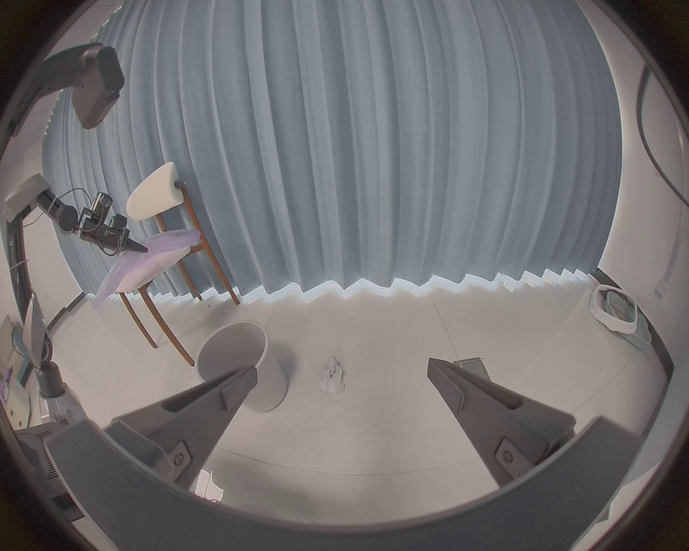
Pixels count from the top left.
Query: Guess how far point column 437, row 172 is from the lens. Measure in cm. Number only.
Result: 63.0
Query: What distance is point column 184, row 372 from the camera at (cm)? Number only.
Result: 60.4
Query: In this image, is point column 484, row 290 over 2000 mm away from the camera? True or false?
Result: False
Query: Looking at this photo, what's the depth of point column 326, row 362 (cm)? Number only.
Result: 65.3
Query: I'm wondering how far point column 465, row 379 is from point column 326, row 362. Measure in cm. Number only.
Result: 66.0
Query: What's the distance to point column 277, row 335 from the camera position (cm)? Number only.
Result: 78.2
